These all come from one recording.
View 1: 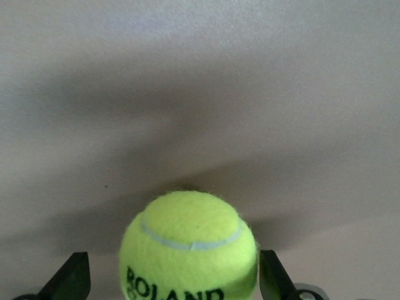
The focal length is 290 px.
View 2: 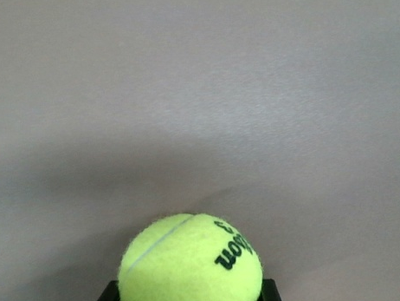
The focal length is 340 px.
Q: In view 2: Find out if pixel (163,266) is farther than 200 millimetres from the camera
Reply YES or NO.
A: NO
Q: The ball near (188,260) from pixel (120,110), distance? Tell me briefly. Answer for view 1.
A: Approximately 79 millimetres.
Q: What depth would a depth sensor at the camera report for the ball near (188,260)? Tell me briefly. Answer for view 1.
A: Close to 115 millimetres.
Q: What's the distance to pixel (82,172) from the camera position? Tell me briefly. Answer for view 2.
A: It's roughly 175 millimetres from the lens.
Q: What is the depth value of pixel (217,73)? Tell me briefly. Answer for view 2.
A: 181 millimetres from the camera.
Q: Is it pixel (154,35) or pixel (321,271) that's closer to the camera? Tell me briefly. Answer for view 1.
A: It's pixel (154,35).
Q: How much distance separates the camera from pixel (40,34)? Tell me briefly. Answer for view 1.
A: 132 millimetres or so.
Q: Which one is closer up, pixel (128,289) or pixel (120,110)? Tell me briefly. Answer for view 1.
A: Pixel (128,289).
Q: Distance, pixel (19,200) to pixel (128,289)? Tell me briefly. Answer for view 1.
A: About 85 millimetres, straight-line.
